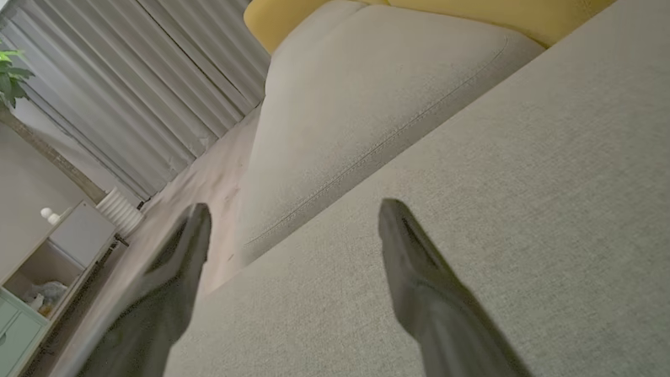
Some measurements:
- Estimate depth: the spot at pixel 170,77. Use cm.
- 359.5 cm or so.
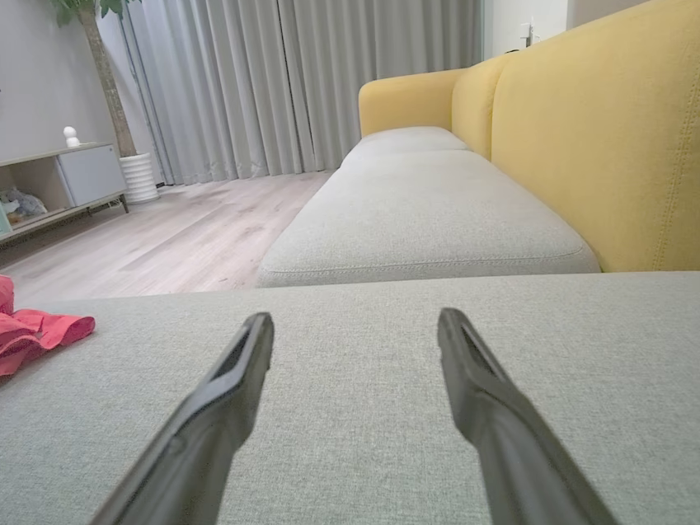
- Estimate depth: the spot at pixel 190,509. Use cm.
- 6.3 cm or so.
